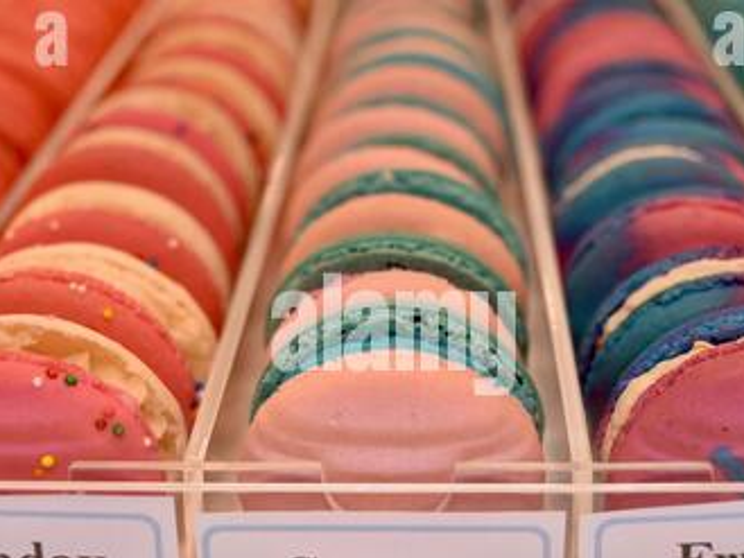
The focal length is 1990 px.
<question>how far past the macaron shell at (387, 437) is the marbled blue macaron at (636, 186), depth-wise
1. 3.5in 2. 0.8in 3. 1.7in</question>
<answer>1. 3.5in</answer>
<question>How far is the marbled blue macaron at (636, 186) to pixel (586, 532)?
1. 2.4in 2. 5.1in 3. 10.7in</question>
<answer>2. 5.1in</answer>
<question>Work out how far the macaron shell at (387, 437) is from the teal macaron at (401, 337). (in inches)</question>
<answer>0.9in</answer>
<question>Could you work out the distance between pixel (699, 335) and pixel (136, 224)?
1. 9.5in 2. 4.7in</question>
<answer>2. 4.7in</answer>
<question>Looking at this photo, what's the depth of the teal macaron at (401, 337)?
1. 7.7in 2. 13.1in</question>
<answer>2. 13.1in</answer>
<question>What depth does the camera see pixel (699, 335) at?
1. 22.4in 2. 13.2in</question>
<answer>2. 13.2in</answer>
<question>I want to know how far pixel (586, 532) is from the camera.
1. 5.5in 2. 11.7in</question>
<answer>2. 11.7in</answer>
